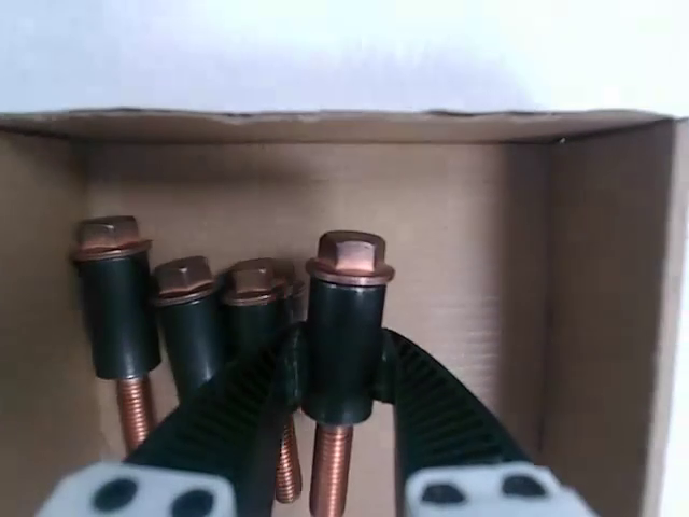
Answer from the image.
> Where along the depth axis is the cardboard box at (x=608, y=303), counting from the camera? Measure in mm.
It's about 136 mm away.
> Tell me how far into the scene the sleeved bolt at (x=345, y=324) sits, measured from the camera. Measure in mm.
Somewhere near 117 mm.
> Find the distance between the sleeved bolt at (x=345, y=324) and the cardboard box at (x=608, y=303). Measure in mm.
Somewhere around 75 mm.
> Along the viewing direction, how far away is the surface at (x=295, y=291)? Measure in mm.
150 mm.
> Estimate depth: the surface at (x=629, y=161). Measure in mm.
That's 125 mm.
